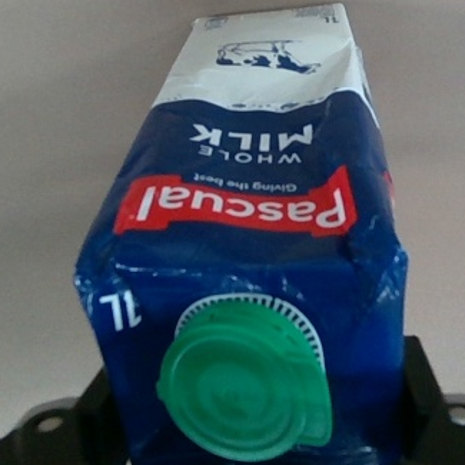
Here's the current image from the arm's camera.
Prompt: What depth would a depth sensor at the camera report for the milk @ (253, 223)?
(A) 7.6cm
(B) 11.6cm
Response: B

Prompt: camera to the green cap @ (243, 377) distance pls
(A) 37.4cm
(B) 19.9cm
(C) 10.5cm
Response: C

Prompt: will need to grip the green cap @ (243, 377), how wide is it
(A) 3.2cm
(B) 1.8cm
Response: A

